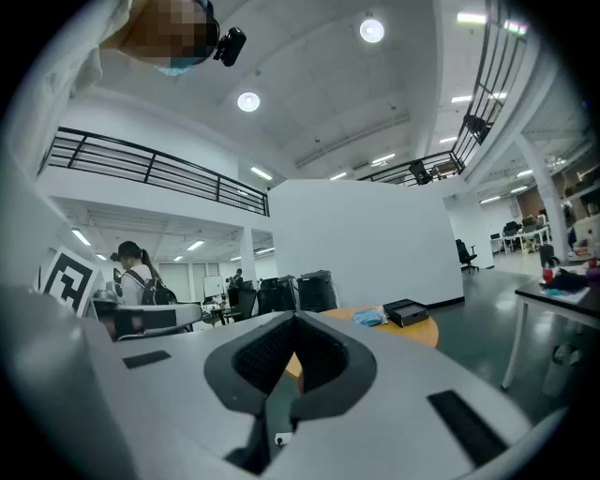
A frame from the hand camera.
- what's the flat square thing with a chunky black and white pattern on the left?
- a printed fiducial marker
- If you measured straight from the point at column 321, row 139 to the blue packet at column 369, row 318 with a ruler, what would you get (m)?
- 6.08 metres
- Need to know how much deeper the point at column 219, row 282 is than the point at column 271, row 135. (Unit: m)
- 0.89 metres
- Estimate the distance from the camera to the blue packet at column 369, row 318. (Unit: m)
- 0.76 metres
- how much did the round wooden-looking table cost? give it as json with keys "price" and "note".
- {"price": null, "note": "can't tell the price from a photo"}
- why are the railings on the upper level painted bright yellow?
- they're not yellow, they're black
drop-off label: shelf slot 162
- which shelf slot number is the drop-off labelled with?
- the drop-off is labelled shelf slot 162.
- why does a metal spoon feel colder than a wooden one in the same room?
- metal conducts heat away from your hand faster than wood does.
